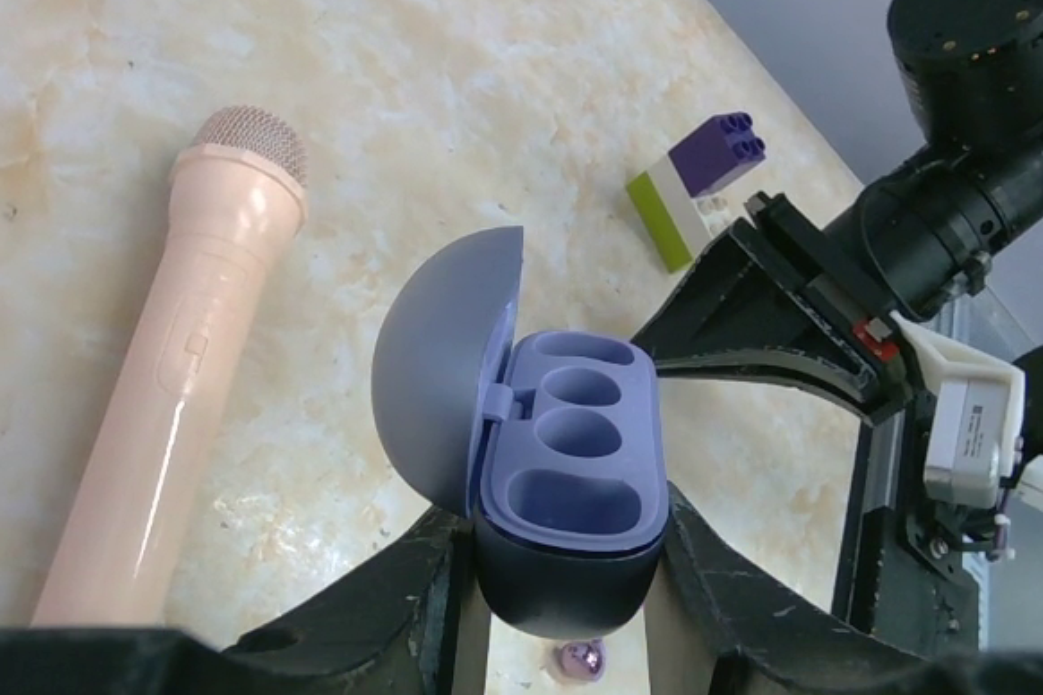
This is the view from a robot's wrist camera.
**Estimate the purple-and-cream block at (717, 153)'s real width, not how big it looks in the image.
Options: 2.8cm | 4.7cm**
4.7cm

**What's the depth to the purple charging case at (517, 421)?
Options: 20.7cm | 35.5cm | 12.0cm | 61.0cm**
12.0cm

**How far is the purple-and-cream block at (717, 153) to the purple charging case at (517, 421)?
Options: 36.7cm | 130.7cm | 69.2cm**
36.7cm

